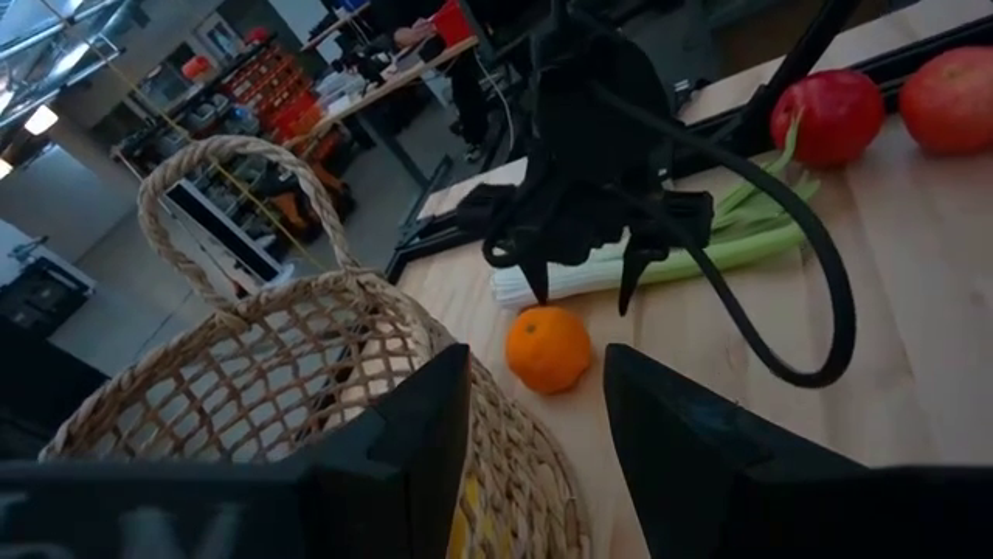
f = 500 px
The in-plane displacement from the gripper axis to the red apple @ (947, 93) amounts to 318mm right and 62mm up.
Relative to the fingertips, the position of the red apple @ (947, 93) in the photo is higher.
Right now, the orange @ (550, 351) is 315mm from the gripper tips.
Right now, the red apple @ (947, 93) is 440mm from the gripper tips.
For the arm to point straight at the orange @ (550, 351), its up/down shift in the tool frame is 142mm down.
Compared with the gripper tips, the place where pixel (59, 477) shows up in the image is lower.
